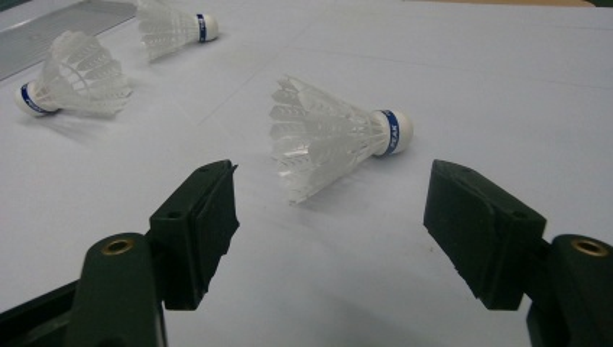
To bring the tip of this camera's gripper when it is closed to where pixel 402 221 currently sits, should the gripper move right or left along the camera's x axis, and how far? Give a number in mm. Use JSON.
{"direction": "right", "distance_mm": 40}

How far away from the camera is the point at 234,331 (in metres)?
0.126

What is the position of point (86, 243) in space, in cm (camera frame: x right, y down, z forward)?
(-11.5, 3.6, 16.4)

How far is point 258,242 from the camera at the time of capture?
0.508 feet

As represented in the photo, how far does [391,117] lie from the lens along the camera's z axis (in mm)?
175

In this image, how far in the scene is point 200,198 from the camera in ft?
0.250

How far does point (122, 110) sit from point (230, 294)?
19.6 centimetres

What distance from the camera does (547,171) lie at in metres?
0.173

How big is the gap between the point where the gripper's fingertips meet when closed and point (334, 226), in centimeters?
4.9

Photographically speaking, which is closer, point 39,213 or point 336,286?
point 336,286

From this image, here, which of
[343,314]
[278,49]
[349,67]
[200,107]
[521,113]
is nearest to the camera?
[343,314]

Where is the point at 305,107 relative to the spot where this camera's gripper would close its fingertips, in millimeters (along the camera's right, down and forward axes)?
(-9, -38, 30)

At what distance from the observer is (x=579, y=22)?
0.299m

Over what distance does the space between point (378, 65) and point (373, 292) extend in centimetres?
20.2

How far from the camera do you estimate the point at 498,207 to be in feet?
0.234

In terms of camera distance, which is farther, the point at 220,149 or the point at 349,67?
the point at 349,67

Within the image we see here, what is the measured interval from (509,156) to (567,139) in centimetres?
4.1

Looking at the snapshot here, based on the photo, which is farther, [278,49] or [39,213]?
[278,49]

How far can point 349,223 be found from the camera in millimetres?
158

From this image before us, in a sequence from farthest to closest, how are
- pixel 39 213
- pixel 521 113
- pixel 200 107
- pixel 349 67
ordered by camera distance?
pixel 349 67 → pixel 200 107 → pixel 521 113 → pixel 39 213

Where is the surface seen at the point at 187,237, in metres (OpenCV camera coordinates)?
(-0.026, 0.014, 0.069)

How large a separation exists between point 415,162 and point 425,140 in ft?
0.074

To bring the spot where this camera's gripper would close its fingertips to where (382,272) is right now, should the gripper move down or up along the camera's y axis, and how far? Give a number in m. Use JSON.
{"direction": "down", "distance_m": 0.035}

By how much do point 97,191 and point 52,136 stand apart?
89 mm

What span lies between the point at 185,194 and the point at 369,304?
0.294 feet

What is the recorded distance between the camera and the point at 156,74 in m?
0.294

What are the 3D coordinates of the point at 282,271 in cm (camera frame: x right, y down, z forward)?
(-1.0, 4.4, 14.3)
